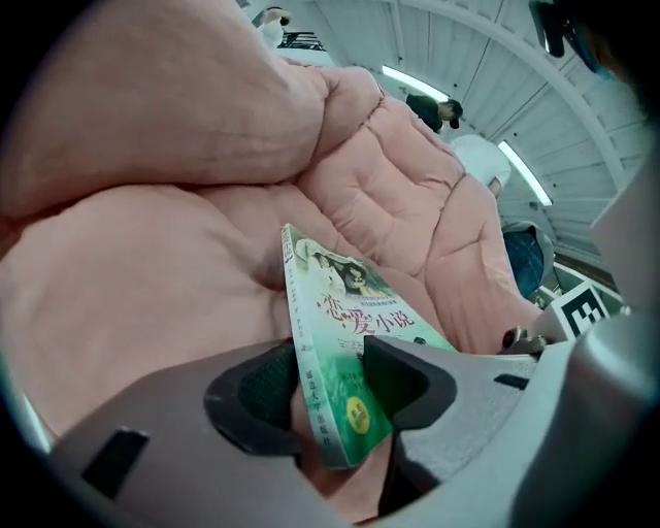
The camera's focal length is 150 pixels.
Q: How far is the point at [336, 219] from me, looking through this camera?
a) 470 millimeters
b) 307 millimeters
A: b
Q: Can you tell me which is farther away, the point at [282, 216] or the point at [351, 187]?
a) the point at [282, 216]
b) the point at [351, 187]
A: b
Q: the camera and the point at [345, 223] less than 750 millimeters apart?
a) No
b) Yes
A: b
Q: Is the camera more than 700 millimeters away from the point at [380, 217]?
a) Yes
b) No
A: b
